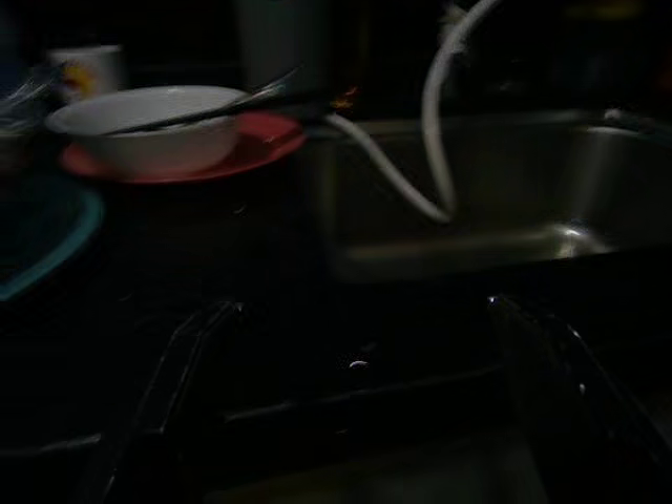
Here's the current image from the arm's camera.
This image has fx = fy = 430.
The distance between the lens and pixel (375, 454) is 17.4 cm.
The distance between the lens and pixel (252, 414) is 15.1 cm.
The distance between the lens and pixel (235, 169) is 33.3 cm.
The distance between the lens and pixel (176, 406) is 7.0 cm.
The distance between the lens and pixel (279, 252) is 24.7 cm.
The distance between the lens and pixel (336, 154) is 57.0 cm.
